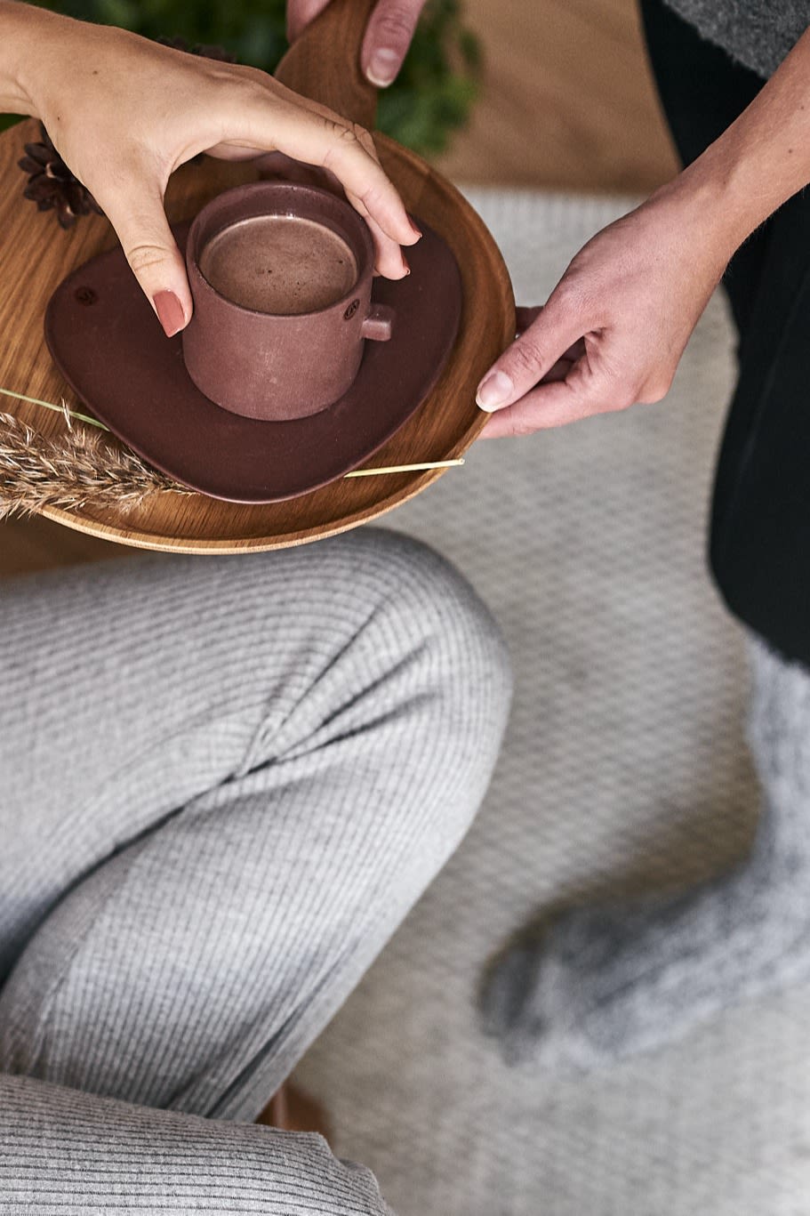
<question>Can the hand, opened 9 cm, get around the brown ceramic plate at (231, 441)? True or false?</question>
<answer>False.</answer>
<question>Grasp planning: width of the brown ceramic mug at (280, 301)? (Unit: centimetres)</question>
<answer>Looks like 8.4 cm.</answer>
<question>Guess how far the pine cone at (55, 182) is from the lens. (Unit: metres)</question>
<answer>Estimated at 0.797 m.</answer>
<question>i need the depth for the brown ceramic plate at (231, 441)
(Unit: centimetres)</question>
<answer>Its depth is about 75.4 cm.</answer>
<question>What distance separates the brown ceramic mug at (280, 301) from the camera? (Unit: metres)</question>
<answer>I'd say 0.744 m.</answer>
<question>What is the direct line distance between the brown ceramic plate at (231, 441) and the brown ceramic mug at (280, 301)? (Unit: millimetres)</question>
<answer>62 mm</answer>
